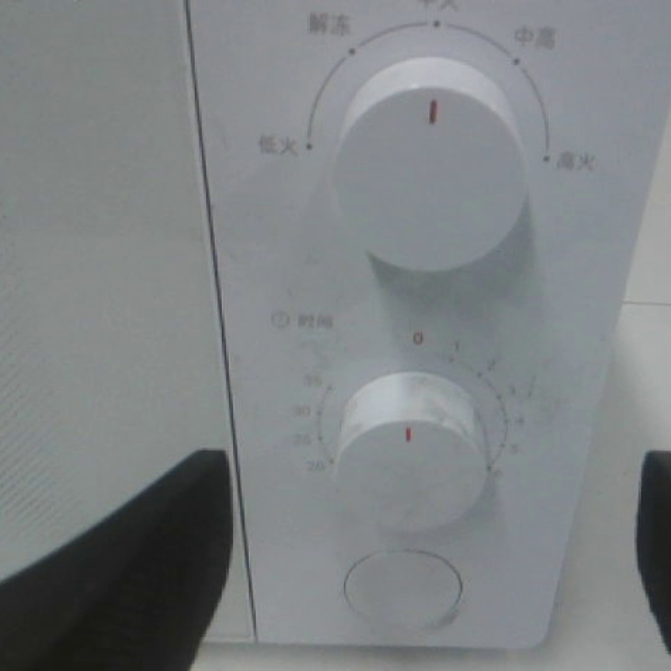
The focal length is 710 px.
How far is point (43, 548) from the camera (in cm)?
20.6
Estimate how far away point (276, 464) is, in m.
0.19
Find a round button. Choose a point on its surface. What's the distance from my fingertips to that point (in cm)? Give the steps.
Where the fingertips would meet: pixel (438, 498), depth ≈ 12.0 cm
Round button: pixel (401, 587), depth ≈ 21.6 cm
Forward = object depth - fingertip depth = 21.6 - 12.0 = 9.6 cm
Right of the fingertips ≈ -1.1 cm
Down from the fingertips ≈ 5.2 cm
Distance = sqrt(forward^2 + right^2 + down^2) = sqrt(9.6^2 + (-1.1)^2 + 5.2^2) = 11.0 cm
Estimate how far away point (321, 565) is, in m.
0.21
